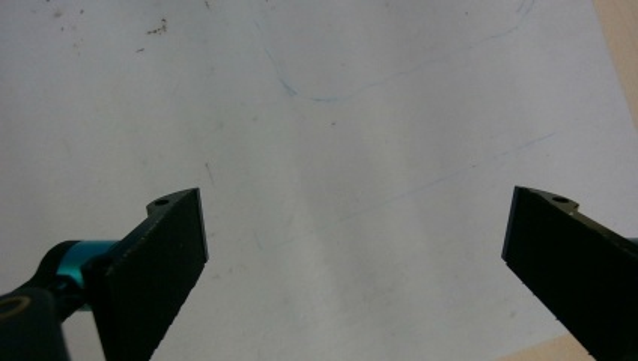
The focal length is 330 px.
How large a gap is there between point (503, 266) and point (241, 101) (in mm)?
200

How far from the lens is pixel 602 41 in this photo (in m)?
0.209

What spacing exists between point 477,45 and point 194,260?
0.687 ft

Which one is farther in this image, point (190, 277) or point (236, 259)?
point (236, 259)

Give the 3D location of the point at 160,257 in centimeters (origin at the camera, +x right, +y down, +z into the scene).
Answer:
(-3.6, 1.8, 7.5)

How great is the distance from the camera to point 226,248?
0.209m

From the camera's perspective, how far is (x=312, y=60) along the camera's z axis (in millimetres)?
207

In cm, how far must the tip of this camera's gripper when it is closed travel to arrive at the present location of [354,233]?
10.2

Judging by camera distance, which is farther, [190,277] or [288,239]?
[288,239]

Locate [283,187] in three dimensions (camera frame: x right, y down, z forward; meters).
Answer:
(-0.022, 0.005, 0.209)

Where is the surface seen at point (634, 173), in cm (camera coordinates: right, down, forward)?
(20.4, -0.4, 21.0)

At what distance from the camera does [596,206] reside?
0.211m

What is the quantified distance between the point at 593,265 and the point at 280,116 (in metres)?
0.171

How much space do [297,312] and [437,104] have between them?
6.32 inches

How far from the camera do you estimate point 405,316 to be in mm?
211

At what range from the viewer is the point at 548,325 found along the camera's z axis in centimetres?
21.2

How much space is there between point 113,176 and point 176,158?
42mm

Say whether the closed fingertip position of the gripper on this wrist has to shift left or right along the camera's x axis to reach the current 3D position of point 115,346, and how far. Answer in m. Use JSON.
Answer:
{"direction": "left", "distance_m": 0.046}

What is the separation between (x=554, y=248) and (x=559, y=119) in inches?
6.73

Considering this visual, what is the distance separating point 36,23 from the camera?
0.206m

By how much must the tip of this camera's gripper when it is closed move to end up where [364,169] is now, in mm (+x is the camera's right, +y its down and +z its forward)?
(21, -13, 96)

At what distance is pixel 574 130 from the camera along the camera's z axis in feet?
0.688

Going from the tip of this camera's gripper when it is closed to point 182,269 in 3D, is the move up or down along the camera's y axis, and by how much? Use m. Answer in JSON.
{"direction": "down", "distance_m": 0.017}

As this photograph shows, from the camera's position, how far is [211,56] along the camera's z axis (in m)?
0.206
